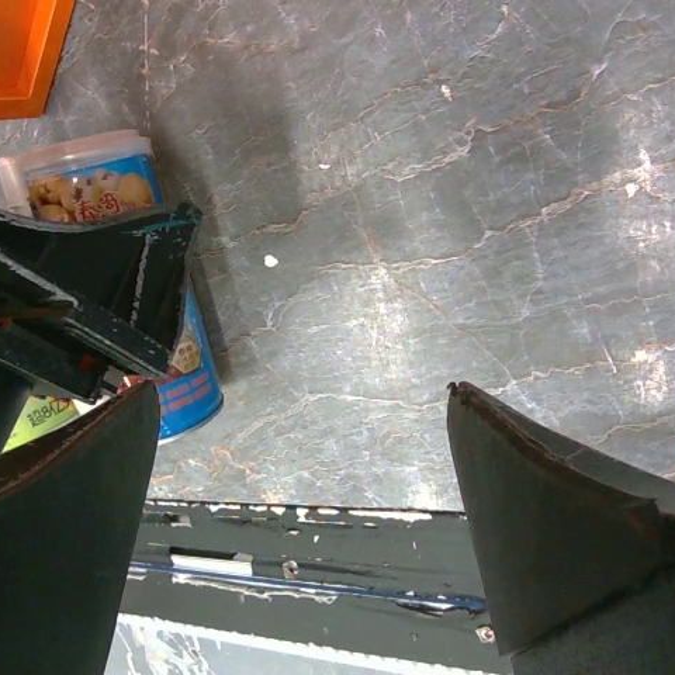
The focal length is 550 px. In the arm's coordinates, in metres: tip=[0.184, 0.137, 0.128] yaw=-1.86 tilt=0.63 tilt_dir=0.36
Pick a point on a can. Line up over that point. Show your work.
Can: at (93, 176)
Where the gripper would land: (408, 283)
Error right in the picture ≈ -0.125 m
Error up in the picture ≈ 0.047 m
Picture right, in the arm's axes = (cos(yaw), sin(yaw)) = (cos(-1.86), sin(-1.86)) = (-0.285, -0.958)
Picture up, in the arm's axes = (-sin(yaw), cos(yaw)) = (0.958, -0.285)
Move = error right × picture right + error up × picture up = -0.125 × (-0.285, -0.958) + 0.047 × (0.958, -0.285) = (0.081, 0.106) m
New position = tip + move = (0.184, 0.137) + (0.081, 0.106) = (0.265, 0.243) m
Length of the move = √(0.081² + 0.106²) = 0.133 m
Lined up to begin with (within 0.02 m)? 0.133 ≥ 0.02, so no
